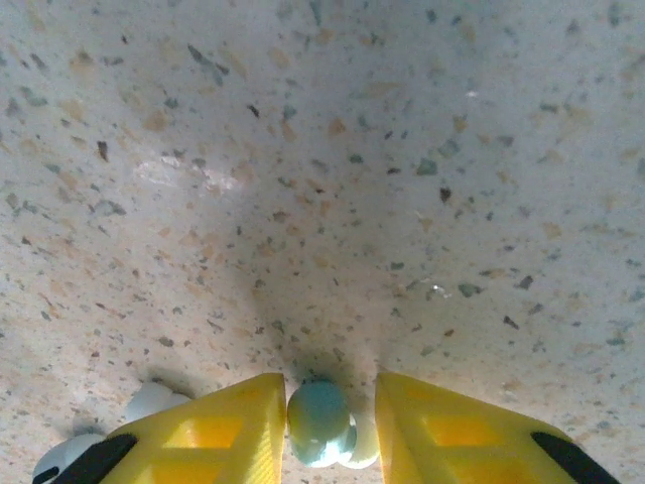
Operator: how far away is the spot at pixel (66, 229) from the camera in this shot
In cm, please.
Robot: Roughly 8.0 centimetres.
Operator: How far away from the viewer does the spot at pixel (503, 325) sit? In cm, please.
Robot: About 7.8 centimetres from the camera.
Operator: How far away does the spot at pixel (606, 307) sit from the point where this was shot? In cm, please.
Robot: Roughly 7.3 centimetres.
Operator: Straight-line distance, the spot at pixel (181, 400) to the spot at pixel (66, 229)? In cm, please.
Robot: About 5.1 centimetres apart.
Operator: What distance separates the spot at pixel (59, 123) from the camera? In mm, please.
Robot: Around 67 millimetres.
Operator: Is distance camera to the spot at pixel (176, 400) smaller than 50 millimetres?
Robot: Nope.
